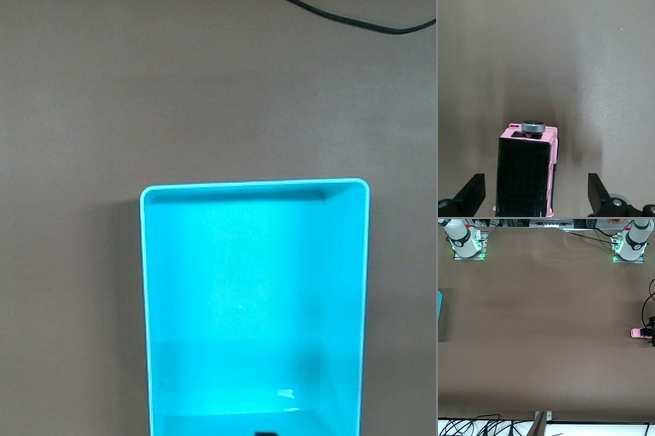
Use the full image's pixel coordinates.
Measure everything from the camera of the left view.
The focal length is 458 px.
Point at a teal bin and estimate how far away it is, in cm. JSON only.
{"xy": [251, 321], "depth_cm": 60.4}
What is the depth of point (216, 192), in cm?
57.3
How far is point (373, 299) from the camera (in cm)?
59.6
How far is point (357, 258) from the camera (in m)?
0.501
